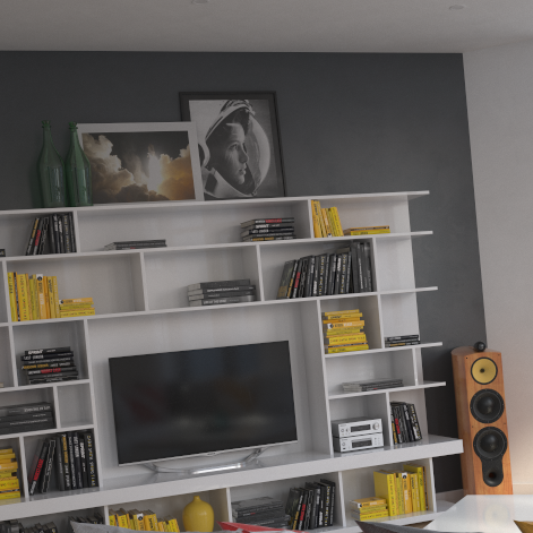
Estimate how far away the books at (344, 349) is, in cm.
622.4
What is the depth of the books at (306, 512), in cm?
601.4
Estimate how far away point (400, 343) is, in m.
6.30
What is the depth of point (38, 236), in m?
5.55
